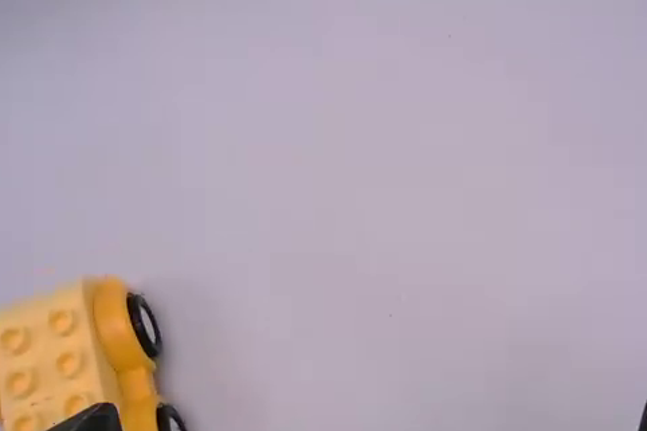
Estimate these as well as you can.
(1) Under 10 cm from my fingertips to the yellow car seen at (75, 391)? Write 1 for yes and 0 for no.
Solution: 0
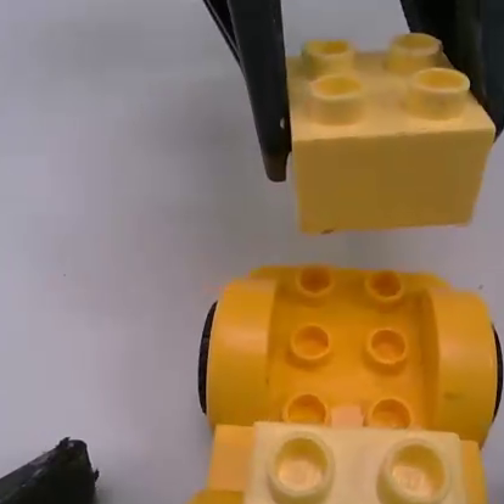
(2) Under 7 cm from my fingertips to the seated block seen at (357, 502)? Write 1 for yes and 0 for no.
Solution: 1
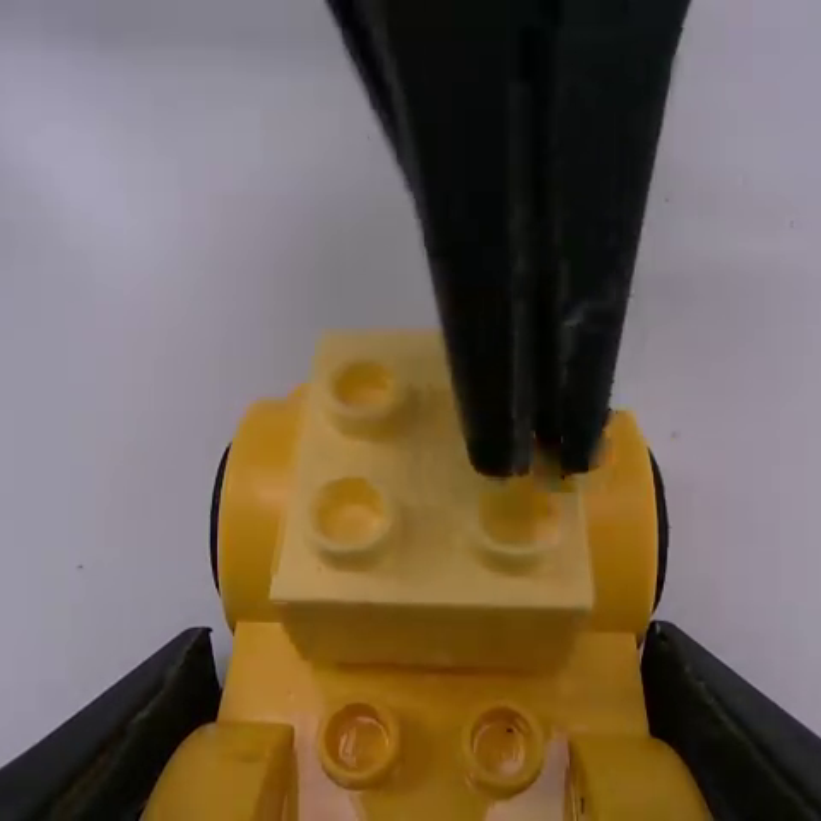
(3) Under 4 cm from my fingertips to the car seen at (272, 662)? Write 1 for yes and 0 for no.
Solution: 1
